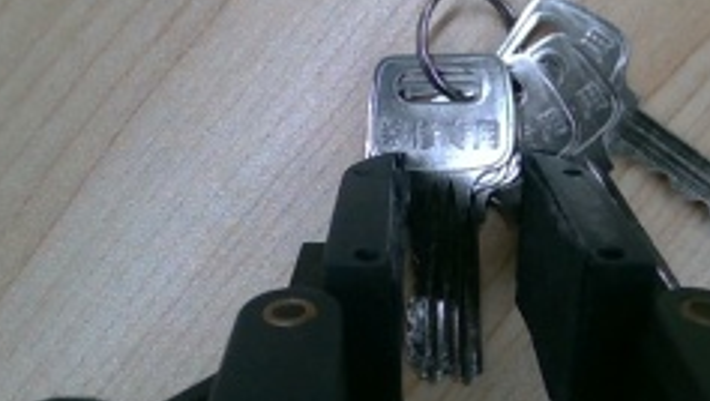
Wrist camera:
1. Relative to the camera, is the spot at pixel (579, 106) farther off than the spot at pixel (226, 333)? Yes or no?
No
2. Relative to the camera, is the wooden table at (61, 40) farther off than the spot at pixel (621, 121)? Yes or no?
Yes
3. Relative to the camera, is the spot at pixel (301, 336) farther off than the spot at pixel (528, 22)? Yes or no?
No
